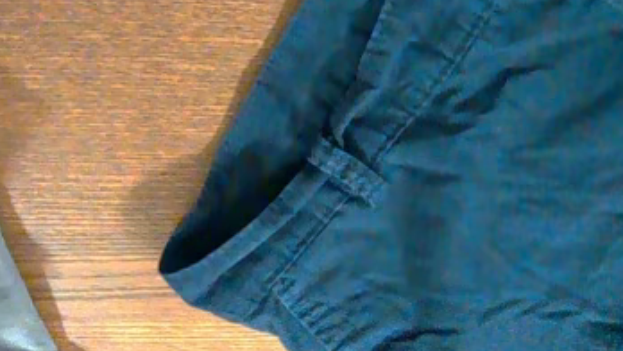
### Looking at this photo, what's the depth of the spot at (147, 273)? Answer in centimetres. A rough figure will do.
About 27 cm.

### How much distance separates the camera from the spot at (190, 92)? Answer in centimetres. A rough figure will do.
About 25 cm.

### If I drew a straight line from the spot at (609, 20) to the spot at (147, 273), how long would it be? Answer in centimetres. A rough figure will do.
About 23 cm.

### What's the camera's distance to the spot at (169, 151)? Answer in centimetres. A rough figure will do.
About 25 cm.

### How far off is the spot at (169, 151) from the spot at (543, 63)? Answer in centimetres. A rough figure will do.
About 16 cm.

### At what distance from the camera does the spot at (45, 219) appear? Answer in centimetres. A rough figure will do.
About 25 cm.

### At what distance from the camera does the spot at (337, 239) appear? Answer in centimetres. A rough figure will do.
About 25 cm.

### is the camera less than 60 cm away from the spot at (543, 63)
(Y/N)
Y.

